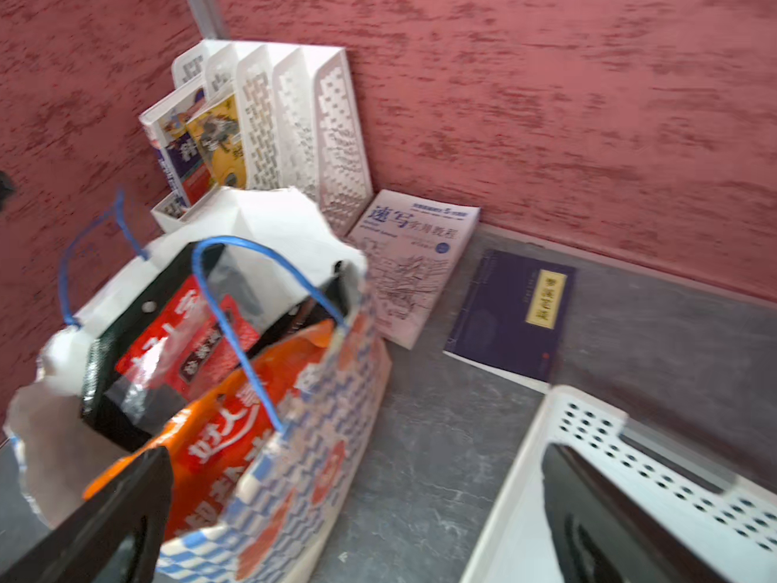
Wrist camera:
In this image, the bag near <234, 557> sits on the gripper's left.
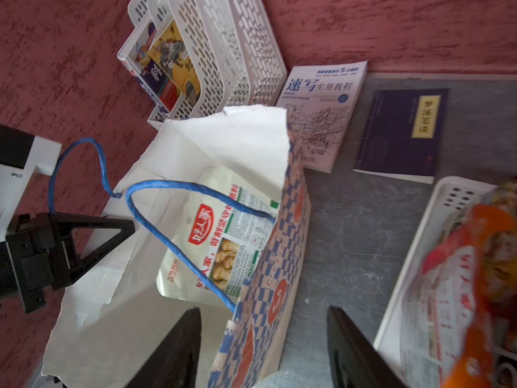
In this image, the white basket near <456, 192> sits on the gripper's right.
